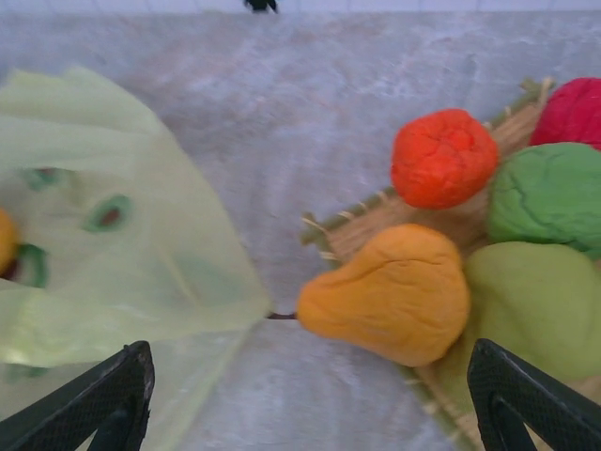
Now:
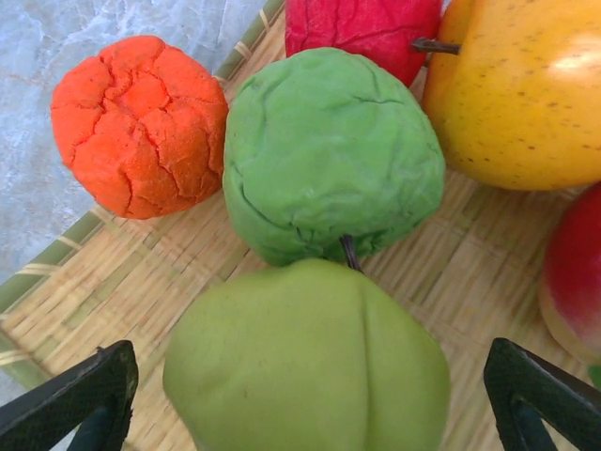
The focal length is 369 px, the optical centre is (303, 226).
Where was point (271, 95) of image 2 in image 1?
[552, 160]
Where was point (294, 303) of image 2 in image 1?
[558, 255]
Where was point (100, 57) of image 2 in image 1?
[439, 115]
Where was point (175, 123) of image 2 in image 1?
[475, 159]
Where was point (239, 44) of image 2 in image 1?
[487, 123]
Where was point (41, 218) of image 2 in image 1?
[331, 190]
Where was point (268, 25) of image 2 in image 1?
[509, 117]
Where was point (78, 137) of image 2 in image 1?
[426, 152]
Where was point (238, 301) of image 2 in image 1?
[526, 247]
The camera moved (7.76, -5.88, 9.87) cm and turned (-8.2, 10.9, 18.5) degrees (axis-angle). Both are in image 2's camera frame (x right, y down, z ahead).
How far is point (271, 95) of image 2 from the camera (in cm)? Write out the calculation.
Same point in image 1: (552, 160)
Lens distortion: small
Corrected for the turn = (552, 160) rotated by (8.2, -10.9, -18.5) degrees = (432, 51)
Parallax in x = 432 - 271 = 161 px
Pixels from centre = 432 - 303 = 129 px
Depth = (focal length * move right - pixels from centre * move ahead) / parallax = (369 * 7.76 - 129 * 9.87) / 161 = (2863.44 - 1273.23) / 161 = 1590.21 / 161 = 9.9 cm
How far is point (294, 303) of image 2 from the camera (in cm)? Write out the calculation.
Same point in image 1: (558, 255)
Lens distortion: small
Corrected for the turn = (558, 255) rotated by (8.2, -10.9, -18.5) degrees = (457, 138)
Parallax in y = 138 - 303 = -165 px
Pixels from centre = 138 - 226 = -88 px
Depth = (focal length * move down - pixels from centre * move ahead) / parallax = (369 * (-5.88) - (-88) * 9.87) / (-165) = (-2169.72 - (-868.56)) / (-165) = -1301.16 / (-165) = 7.9 cm
